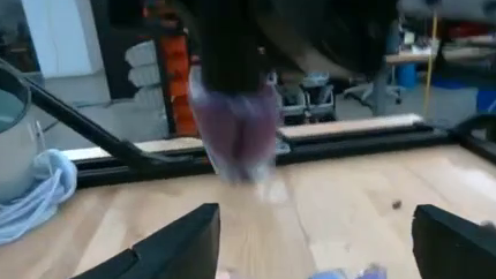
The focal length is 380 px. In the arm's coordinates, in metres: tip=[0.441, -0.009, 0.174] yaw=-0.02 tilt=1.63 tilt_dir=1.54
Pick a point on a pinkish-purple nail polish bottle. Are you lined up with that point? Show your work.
Pinkish-purple nail polish bottle: pixel (235, 127)
Spot straight below the gripper: (313, 216)
Gap right in the image ≈ -0.019 m
Gap up in the image ≈ 0.000 m
Image right, in the arm's axes = (cos(yaw), sin(yaw)) = (cos(-0.02), sin(-0.02)) = (1.000, -0.020)
Image up, in the arm's axes = (-sin(yaw), cos(yaw)) = (0.020, 1.000)
Move = gap right × image right + gap up × image up = -0.019 × (1.000, -0.020) + 0.000 × (0.020, 1.000) = (-0.019, 0.000) m
Goal = tip + move = (0.441, -0.009) + (-0.019, 0.000) = (0.422, -0.009) m
Distance to move = √((-0.019)² + 0.000²) = 0.019 m
Lined up (within 0.02 m)? 0.019 < 0.02, so yes
